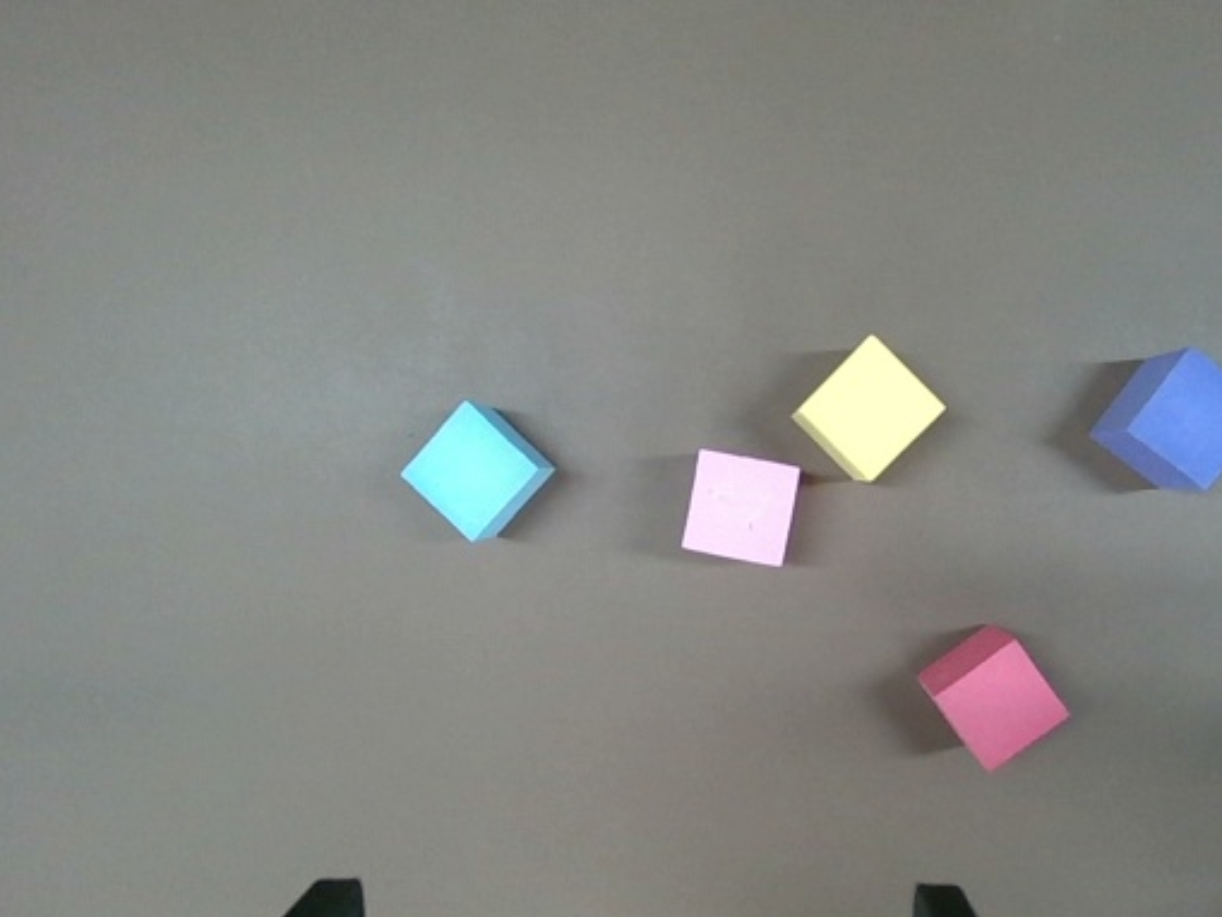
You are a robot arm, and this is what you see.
Please state whether the pink block at pixel (990, 690) is down or up from the yellow block at pixel (872, 406) in the image frame.
down
Does the pink block at pixel (990, 690) measure over 40 mm across? Yes or no?
yes
Would you say the yellow block at pixel (872, 406) is narrower than 40 mm? Yes or no?
no
Tell me which way the pink block at pixel (990, 690) should move sideways to be centred in the frame.
left
In which direction, left or right, would the yellow block at pixel (872, 406) need to slide to be horizontally centred in this wrist-camera image?
left
